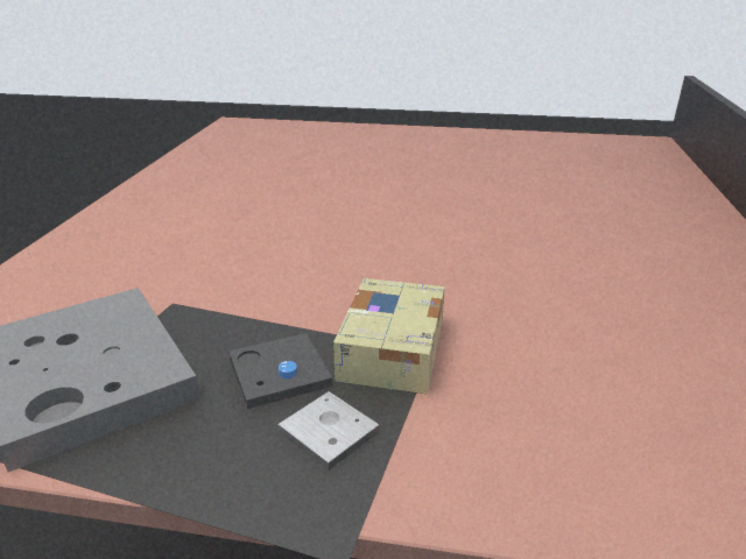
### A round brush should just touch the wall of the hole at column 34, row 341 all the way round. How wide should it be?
22 mm

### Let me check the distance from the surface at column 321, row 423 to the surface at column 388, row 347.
105 mm

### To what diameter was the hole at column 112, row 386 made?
17 mm

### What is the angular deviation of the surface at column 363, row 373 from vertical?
0°

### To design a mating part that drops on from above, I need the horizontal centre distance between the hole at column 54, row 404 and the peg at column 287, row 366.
230 mm

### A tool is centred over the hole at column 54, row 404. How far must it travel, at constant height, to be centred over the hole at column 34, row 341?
128 mm

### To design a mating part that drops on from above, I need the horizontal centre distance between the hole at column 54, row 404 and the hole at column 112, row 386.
54 mm

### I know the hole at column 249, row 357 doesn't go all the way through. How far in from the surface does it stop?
4 mm

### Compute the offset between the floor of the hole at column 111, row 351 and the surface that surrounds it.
3 mm

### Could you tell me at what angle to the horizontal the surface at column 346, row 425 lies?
0°

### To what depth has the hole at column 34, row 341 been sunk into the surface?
10 mm

